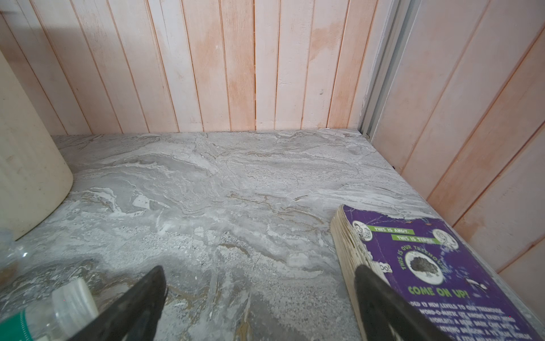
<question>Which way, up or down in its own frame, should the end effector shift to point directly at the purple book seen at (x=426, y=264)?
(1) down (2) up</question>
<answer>(1)</answer>
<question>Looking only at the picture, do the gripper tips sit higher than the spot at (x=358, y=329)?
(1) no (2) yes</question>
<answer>(2)</answer>
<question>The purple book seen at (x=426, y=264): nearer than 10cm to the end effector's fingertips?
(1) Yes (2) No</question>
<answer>(2)</answer>
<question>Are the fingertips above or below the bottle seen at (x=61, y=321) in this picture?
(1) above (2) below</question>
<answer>(1)</answer>
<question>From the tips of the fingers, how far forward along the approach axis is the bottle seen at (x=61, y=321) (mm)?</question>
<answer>19mm</answer>
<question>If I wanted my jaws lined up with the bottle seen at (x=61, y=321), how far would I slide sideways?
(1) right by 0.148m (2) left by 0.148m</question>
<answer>(2)</answer>
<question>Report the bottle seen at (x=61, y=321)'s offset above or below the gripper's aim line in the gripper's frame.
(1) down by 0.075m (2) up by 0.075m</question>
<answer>(1)</answer>
